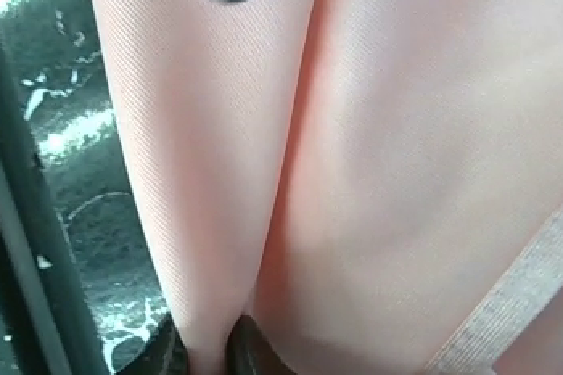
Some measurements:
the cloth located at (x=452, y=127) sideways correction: 45mm to the right
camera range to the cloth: 114mm
